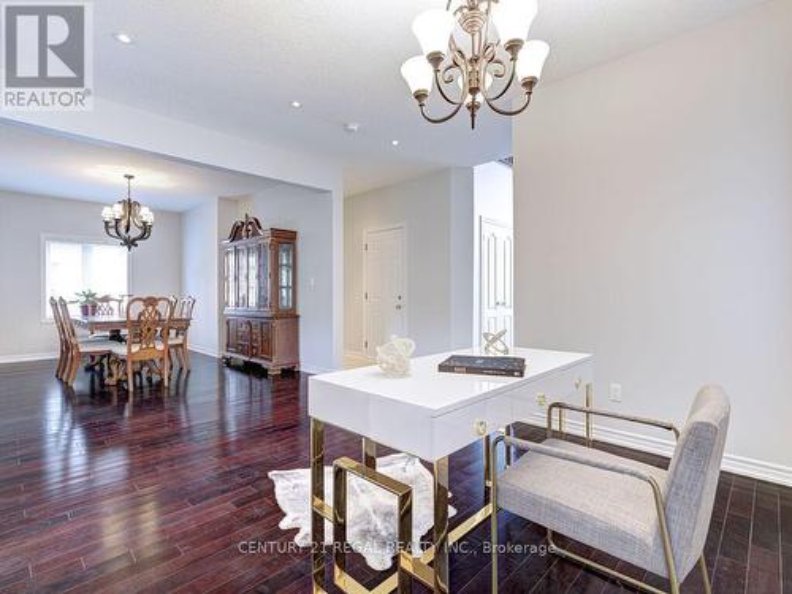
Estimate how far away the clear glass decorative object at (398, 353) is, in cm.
153.3
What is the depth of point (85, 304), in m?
5.256
